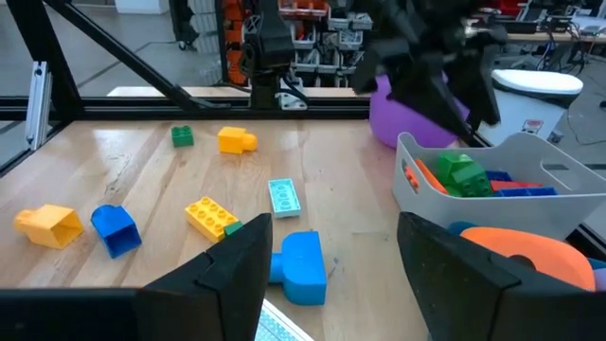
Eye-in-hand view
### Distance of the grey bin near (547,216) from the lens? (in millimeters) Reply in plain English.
The range from the camera to the grey bin near (547,216) is 308 mm.

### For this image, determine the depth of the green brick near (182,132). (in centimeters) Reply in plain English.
The green brick near (182,132) sits 50.5 cm from the camera.

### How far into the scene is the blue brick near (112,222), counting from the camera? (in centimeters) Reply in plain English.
Seen from the camera, the blue brick near (112,222) lies at a depth of 31.4 cm.

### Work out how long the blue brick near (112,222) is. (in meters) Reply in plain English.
Physically, the blue brick near (112,222) is about 0.058 m in length.

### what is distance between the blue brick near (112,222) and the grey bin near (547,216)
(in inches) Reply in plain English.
The direct distance between the blue brick near (112,222) and the grey bin near (547,216) works out to 17.5 in.

